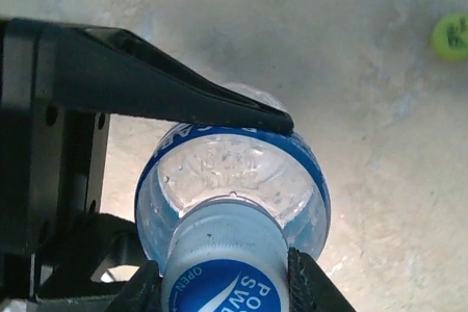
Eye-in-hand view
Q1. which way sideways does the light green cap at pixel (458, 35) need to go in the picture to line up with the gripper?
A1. Left

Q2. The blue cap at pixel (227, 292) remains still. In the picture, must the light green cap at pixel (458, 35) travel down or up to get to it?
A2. Down

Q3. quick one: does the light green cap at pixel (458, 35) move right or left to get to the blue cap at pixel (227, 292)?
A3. Left

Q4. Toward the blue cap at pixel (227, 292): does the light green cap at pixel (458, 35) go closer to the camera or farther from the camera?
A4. Closer

